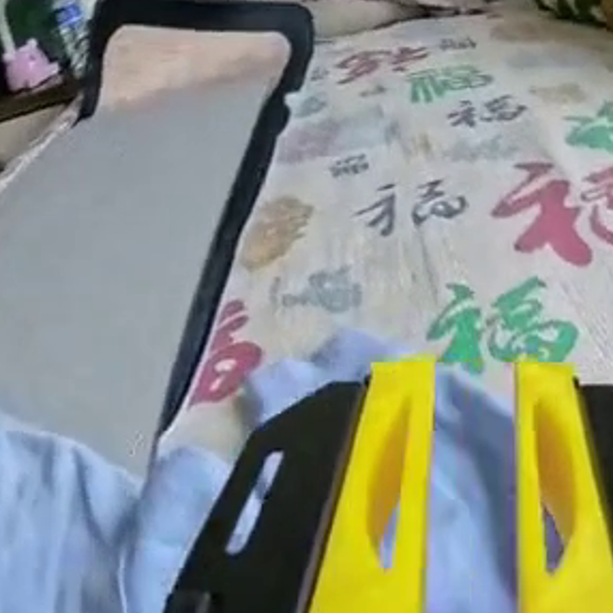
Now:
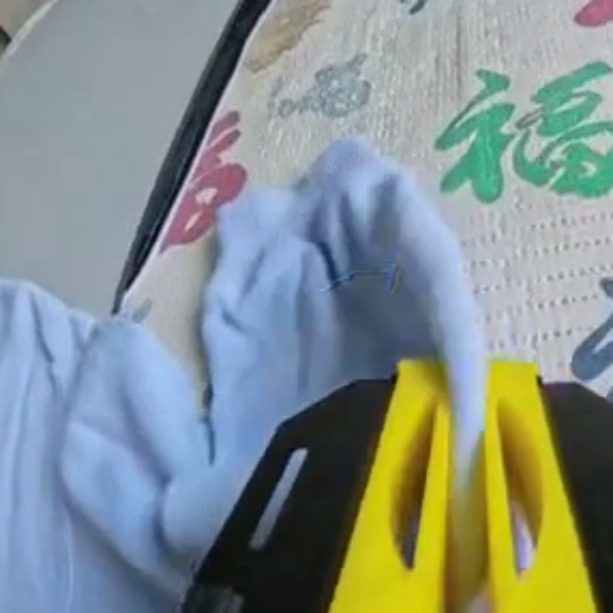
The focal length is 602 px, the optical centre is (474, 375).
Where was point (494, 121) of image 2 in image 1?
[467, 320]
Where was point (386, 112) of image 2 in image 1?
[379, 310]
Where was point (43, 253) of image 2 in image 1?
[53, 403]
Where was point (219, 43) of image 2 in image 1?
[213, 243]
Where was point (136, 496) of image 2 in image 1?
hidden
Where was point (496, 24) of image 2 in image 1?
[453, 249]
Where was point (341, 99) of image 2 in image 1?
[337, 298]
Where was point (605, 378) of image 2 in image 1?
hidden
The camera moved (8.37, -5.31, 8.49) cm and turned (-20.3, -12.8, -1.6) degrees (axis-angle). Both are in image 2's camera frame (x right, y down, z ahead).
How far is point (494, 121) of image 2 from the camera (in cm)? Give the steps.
Same point in image 1: (467, 320)
Lens distortion: too large to triangulate
Estimated depth ≈ 31.7 cm
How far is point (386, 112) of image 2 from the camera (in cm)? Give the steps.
Same point in image 1: (379, 310)
Lens distortion: too large to triangulate
Estimated depth ≈ 34.9 cm
